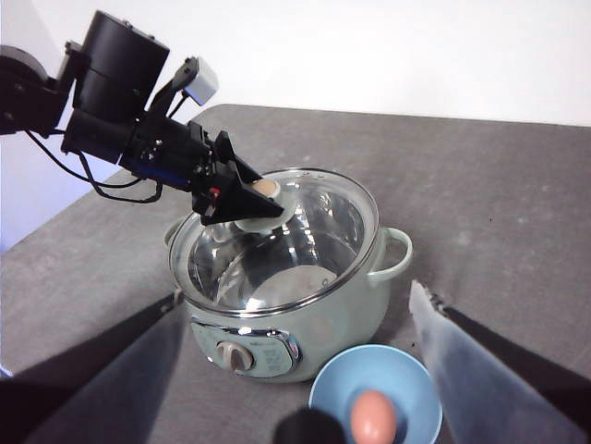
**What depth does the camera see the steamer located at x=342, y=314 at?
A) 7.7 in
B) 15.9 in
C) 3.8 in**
B

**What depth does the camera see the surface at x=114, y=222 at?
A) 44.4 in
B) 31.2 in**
B

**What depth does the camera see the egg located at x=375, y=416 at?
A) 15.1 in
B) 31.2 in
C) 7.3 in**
A

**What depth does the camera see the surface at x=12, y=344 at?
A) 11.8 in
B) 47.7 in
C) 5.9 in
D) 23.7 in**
D

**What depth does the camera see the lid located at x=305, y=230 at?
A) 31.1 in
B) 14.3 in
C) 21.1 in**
C

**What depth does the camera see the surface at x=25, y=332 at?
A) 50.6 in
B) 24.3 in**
B

